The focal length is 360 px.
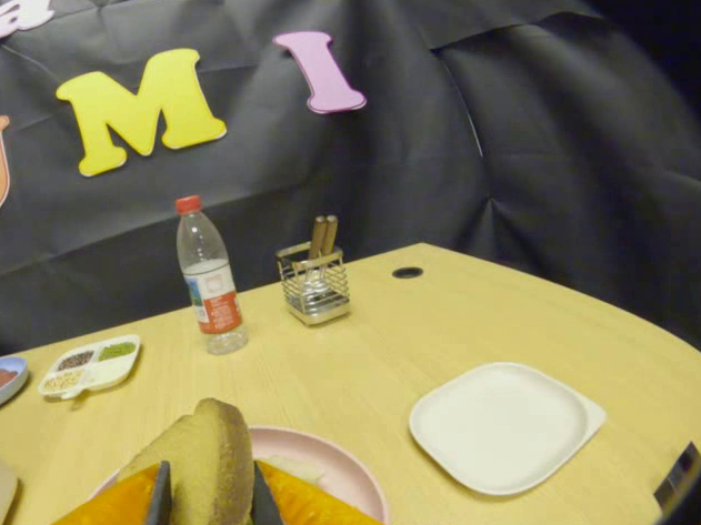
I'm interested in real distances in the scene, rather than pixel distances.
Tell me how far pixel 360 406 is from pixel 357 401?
0.033 ft

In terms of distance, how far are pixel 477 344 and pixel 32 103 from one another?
3.450 ft

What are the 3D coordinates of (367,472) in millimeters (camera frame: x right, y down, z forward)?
(23, 150, 194)

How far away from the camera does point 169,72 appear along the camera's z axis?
686 millimetres

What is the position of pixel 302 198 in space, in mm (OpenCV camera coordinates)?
(-111, -183, 875)

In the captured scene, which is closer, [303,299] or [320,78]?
[303,299]

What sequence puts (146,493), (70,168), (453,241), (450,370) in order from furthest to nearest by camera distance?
(453,241) > (70,168) > (450,370) > (146,493)

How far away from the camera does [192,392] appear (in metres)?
0.352

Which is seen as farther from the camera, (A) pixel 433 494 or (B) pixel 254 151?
(B) pixel 254 151

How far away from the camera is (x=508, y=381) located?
30.6 cm

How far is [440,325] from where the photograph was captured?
46.3cm

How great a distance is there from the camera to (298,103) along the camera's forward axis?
32.64 inches

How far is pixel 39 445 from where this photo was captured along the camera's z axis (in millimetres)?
226

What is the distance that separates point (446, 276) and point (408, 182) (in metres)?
0.429

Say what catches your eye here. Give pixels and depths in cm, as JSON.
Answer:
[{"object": "pink plate", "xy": [343, 473], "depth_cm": 20.6}, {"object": "white tray", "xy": [504, 426], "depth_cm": 24.8}]

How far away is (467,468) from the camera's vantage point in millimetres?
210

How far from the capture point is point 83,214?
63.6 cm

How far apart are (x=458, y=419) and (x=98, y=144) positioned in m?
0.886
